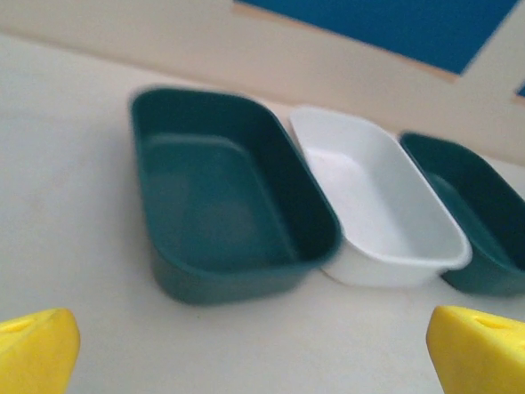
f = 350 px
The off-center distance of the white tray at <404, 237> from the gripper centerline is 18.8 cm to the right.
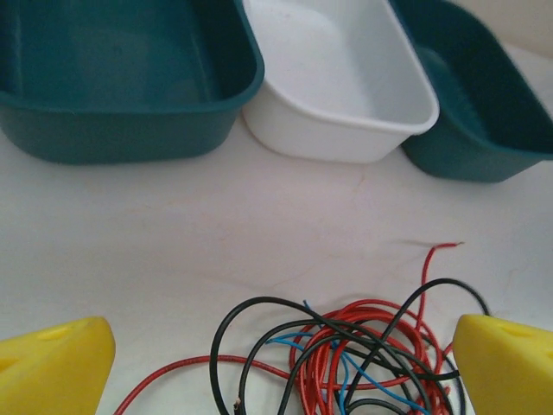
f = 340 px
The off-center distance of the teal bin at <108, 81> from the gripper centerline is 12.8 cm to the left.
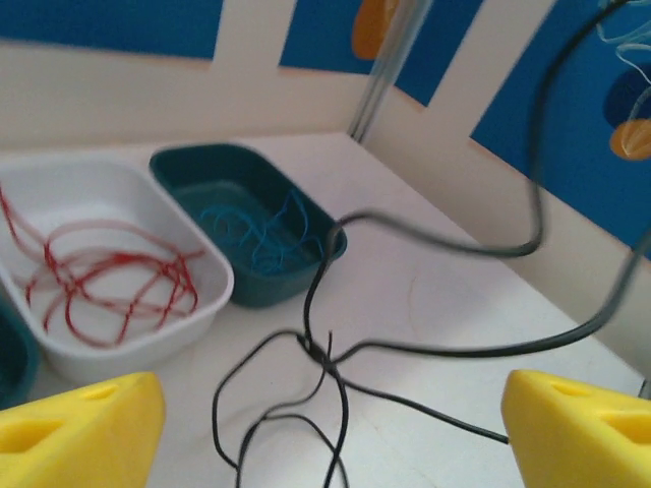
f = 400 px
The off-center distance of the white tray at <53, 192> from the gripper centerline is 29.5 cm to the left.
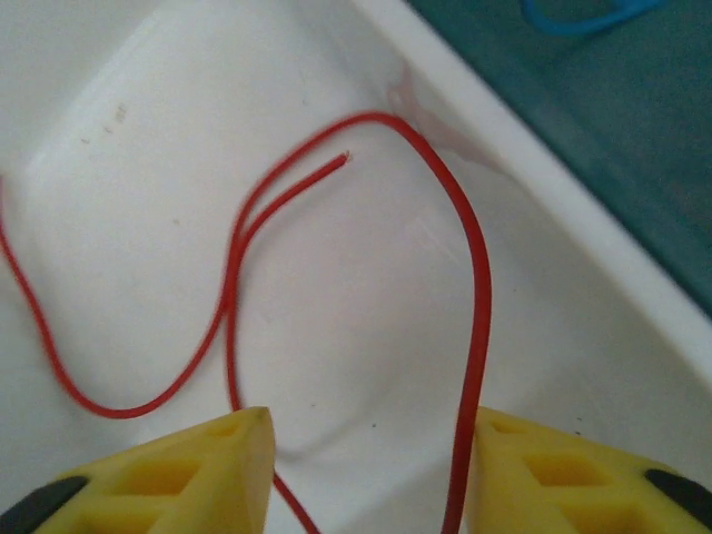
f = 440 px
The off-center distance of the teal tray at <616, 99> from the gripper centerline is 6.6 cm to the right.
